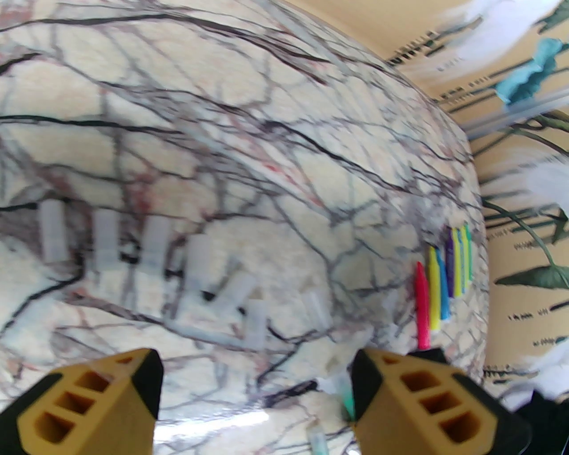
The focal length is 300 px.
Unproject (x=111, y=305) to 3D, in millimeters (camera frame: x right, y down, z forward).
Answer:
(-89, 52, 158)

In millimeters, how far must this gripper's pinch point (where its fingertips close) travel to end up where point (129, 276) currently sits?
106

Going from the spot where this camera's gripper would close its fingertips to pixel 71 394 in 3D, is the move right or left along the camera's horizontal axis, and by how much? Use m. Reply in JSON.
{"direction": "left", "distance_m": 0.043}

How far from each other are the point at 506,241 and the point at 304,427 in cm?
72.5

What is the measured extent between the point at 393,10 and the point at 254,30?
25.4 centimetres

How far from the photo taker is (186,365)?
17.4 cm

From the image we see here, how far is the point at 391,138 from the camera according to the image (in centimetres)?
36.0

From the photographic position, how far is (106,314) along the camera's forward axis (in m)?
0.155

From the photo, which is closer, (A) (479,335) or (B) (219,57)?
(B) (219,57)

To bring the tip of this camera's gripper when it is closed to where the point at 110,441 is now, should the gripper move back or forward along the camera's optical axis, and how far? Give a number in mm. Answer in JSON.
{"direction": "back", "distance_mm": 44}

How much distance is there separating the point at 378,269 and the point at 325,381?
0.129 metres

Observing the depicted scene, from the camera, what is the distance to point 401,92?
424mm

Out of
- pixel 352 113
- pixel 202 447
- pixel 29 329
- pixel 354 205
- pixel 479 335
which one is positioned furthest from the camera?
pixel 479 335

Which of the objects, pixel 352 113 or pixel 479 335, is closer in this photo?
pixel 352 113

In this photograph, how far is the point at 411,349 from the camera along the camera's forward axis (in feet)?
1.021

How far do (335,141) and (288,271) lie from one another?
14.7 centimetres

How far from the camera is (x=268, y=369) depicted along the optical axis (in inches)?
8.08

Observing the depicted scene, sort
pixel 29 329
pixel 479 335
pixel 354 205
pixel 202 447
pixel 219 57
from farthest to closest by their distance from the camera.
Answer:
pixel 479 335
pixel 354 205
pixel 219 57
pixel 202 447
pixel 29 329

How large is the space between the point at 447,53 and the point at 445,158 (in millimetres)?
210

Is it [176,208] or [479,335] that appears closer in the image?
[176,208]

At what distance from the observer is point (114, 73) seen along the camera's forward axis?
181mm

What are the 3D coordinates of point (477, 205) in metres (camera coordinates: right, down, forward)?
(0.528, -0.031, 0.562)

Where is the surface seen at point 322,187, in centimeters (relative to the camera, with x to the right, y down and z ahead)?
(5.8, -2.8, 26.8)

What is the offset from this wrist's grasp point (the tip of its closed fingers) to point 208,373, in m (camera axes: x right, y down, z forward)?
(-0.029, 0.060, 0.089)

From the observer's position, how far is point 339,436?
9.02 inches

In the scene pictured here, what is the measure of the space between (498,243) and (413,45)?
560 mm

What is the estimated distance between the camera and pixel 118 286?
0.162 m
